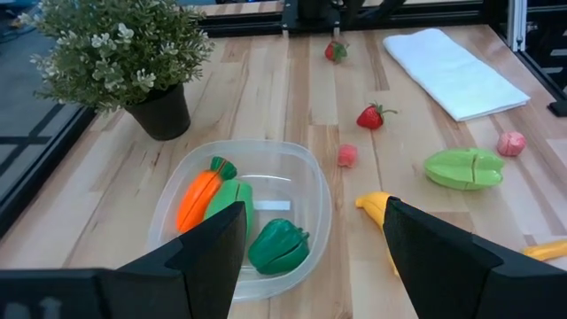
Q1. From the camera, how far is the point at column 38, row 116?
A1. The range from the camera to the point at column 38, row 116 is 205.3 cm.

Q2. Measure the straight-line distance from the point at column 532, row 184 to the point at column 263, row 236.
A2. The estimated distance from the point at column 263, row 236 to the point at column 532, row 184 is 31.5 cm.

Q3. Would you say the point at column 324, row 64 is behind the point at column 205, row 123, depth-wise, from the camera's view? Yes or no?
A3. yes

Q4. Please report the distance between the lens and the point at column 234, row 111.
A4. Along the camera's viewing axis, the point at column 234, row 111 is 45.9 cm out.

